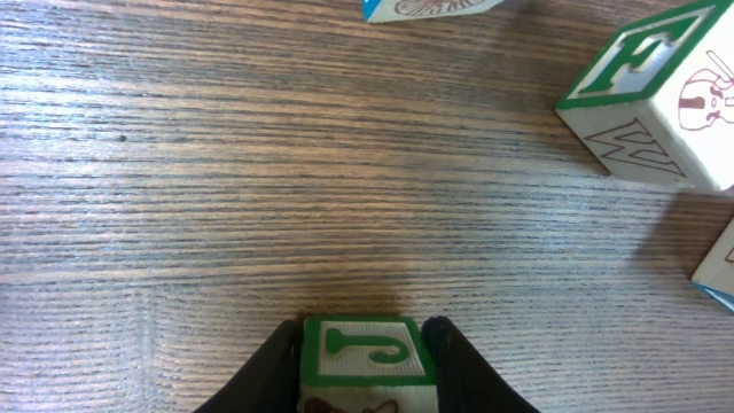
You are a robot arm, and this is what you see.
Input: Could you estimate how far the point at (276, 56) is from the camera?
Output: 3 inches
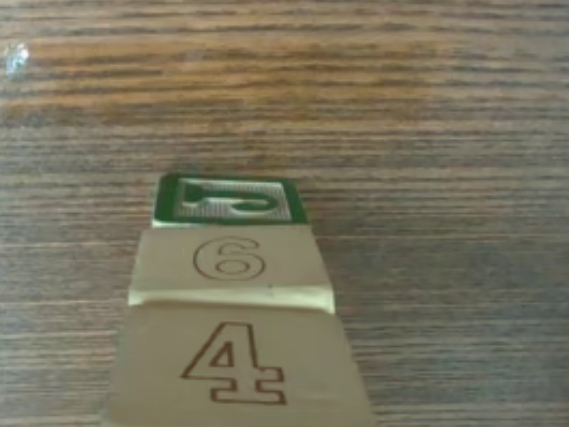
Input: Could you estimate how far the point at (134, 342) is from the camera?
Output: 3 inches
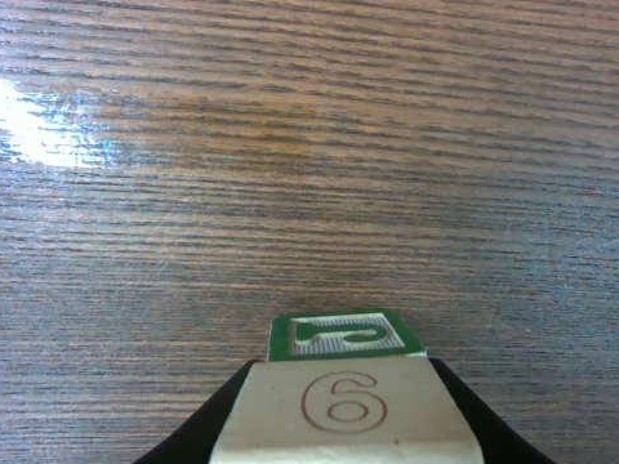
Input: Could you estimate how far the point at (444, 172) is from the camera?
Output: 4 inches
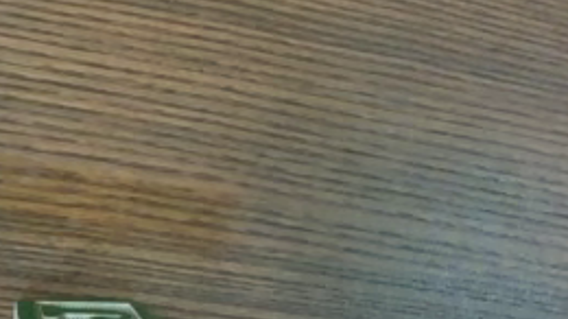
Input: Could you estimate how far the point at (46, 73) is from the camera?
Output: 6 inches
